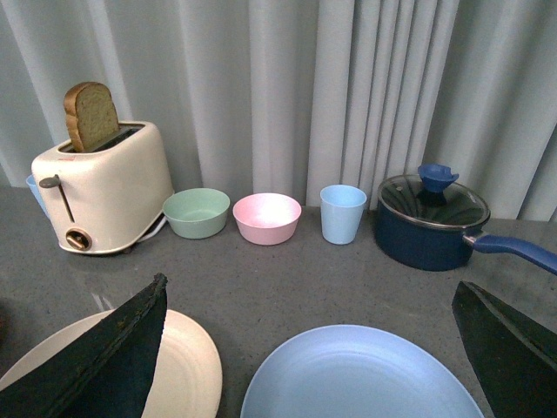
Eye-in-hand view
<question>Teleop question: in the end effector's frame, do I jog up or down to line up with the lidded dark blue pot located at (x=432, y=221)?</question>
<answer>It's down.</answer>
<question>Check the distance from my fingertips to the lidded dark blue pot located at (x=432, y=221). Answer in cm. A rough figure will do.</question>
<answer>44 centimeters from the fingertips.</answer>
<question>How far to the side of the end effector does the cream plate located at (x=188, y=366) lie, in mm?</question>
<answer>Probably 104 millimeters left.</answer>
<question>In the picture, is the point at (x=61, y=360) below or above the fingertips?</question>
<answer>The point at (x=61, y=360) appears below the fingertips in the picture.</answer>
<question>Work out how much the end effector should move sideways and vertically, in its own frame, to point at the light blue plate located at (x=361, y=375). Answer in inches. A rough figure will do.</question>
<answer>Move the gripper 3 inches right and 11 inches down.</answer>
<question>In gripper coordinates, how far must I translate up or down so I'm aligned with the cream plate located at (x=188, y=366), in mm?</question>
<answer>For the arm to point straight at the cream plate located at (x=188, y=366), its up/down shift in the end effector's frame is 254 millimeters down.</answer>
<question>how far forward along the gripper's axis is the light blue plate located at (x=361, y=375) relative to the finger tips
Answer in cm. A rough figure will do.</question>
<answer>About 16 centimeters.</answer>
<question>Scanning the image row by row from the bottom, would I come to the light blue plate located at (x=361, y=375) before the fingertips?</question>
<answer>Yes.</answer>
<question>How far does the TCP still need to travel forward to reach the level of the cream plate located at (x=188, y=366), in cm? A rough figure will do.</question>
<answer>About 16 centimeters, forward only.</answer>
